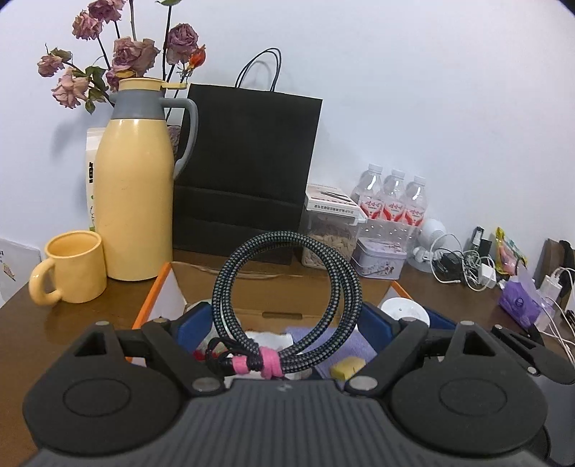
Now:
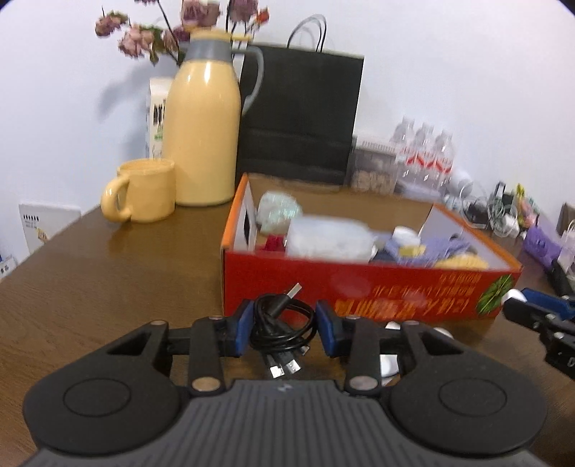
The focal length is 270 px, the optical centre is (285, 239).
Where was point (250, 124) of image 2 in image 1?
[191, 180]
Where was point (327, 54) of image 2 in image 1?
[281, 93]
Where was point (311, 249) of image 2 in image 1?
hidden
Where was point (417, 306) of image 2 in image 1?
hidden
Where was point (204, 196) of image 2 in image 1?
[136, 271]
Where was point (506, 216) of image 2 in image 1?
[482, 267]
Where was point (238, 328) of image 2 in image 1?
on the gripper
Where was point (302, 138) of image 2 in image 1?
[248, 197]
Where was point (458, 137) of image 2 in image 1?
[432, 182]
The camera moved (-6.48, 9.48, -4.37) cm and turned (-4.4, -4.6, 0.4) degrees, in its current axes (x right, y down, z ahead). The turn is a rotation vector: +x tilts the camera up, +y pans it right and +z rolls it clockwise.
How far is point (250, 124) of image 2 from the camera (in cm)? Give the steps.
Same point in image 1: (191, 180)
Lens distortion: too large to triangulate
Depth ≈ 52.7 cm
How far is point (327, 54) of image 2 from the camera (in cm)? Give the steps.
Same point in image 1: (281, 93)
Lens distortion: too large to triangulate
Depth ≈ 45.5 cm
